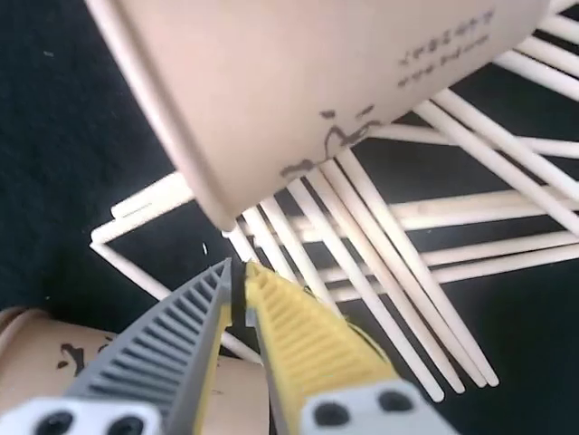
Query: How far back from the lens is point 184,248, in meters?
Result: 0.169m.
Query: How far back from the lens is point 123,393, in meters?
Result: 0.079m.
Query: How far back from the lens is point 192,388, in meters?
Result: 0.085m.
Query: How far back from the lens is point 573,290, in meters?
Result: 0.179m.
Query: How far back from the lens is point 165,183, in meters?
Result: 0.159m.
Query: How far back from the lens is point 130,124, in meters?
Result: 0.155m.
